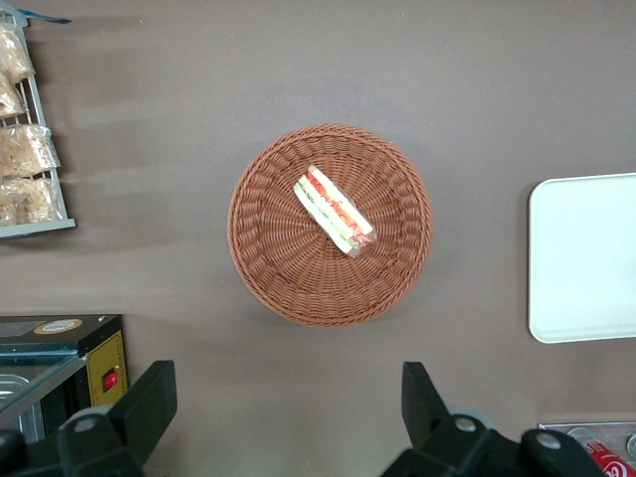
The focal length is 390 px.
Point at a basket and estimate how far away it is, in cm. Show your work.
Pixel: (268, 268)
Opposite edges: (231, 250), (428, 201)
Apparent size = √((428 - 231)² + (250 - 201)²) = 203 px
Real size ≈ 29.1 cm
Depth = focal length · real size / apparent size = 390 · 29.1 / 203 = 55.9 cm
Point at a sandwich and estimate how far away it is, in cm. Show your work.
Pixel: (336, 210)
Opposite edges: (319, 224), (348, 198)
Apparent size = √((348 - 319)² + (224 - 198)²) = 39 px
Real size ≈ 5.2 cm
Depth = focal length · real size / apparent size = 390 · 5.2 / 39 = 52.0 cm
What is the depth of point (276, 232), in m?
0.597
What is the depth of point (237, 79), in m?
0.576
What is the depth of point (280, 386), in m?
0.648
